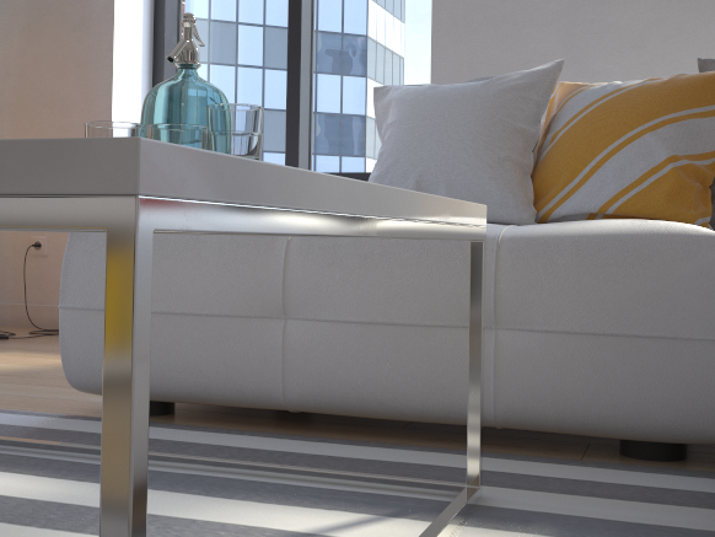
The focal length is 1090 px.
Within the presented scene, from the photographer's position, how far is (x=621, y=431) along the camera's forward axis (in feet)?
6.51

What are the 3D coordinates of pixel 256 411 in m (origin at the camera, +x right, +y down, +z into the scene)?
(-0.23, 0.32, 2.46)

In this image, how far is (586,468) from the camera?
1887 mm

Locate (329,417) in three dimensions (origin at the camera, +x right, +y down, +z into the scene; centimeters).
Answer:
(-6, 32, 241)

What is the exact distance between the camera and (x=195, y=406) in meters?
2.50

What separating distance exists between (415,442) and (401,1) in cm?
269

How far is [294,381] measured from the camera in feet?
7.01

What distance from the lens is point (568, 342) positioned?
1975 millimetres

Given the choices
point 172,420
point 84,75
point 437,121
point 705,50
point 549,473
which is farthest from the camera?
point 84,75

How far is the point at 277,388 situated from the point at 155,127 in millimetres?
915

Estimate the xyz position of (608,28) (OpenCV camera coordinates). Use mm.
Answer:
(850, -815, 3741)

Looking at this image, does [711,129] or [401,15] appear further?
[401,15]

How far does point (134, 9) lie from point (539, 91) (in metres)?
2.26

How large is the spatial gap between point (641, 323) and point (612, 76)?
1984 millimetres

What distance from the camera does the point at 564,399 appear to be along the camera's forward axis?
6.52 feet

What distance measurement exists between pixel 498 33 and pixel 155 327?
2.10 m

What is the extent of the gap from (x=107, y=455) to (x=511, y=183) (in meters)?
2.09

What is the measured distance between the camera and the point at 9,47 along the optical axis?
14.5 ft

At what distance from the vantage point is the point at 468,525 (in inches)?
58.4

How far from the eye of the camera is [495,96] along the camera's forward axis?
273 centimetres

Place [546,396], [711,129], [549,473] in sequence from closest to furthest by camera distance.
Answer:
[549,473] < [546,396] < [711,129]

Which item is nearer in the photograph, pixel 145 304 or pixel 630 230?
pixel 145 304

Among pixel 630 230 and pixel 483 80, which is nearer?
pixel 630 230
